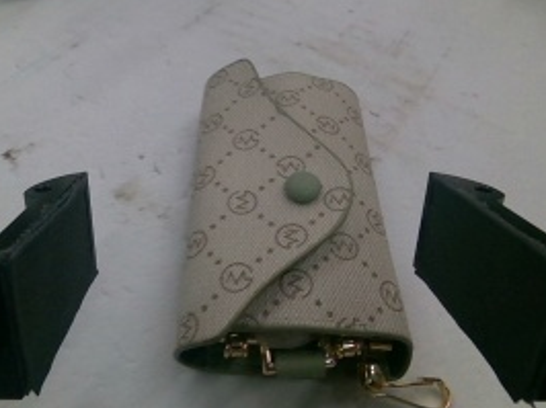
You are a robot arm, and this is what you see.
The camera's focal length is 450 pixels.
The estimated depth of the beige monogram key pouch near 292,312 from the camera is 11 centimetres.
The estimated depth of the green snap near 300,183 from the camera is 13 centimetres.
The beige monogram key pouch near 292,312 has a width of 6 centimetres.
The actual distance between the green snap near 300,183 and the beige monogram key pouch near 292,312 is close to 4 centimetres.
